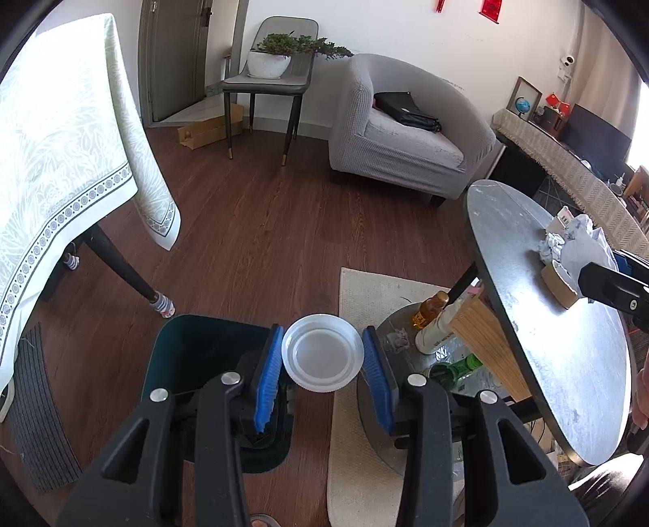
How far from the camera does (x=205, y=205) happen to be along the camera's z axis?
0.917 metres

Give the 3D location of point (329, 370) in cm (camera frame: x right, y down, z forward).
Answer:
(0.3, 4.7, 10.7)

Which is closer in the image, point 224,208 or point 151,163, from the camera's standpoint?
point 151,163

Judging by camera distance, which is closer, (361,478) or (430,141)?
(361,478)

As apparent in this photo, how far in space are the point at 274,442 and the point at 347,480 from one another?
0.655ft

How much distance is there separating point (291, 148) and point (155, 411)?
4.931 ft

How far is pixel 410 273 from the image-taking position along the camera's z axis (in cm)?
88.4

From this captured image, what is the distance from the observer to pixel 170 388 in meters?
0.339

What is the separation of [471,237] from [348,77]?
3.035ft

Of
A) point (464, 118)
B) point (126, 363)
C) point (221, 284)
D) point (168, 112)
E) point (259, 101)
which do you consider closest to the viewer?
point (126, 363)

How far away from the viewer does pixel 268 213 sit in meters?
0.947

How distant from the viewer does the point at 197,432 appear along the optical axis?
0.050 m

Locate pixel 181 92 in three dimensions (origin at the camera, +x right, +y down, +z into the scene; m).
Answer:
(-1.292, -1.610, 1.576)

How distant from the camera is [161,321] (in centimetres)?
59.4

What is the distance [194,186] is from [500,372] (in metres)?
1.226

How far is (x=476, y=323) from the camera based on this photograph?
0.983ft

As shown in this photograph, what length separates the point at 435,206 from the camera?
1.240 metres

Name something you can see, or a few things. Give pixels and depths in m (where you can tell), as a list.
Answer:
- plant (278, 44)
- dark green bin (195, 357): 0.431 m
- white plastic lid (323, 353): 0.111 m
- pale green cloth (61, 162)
- grey armchair (406, 130): 0.906 m
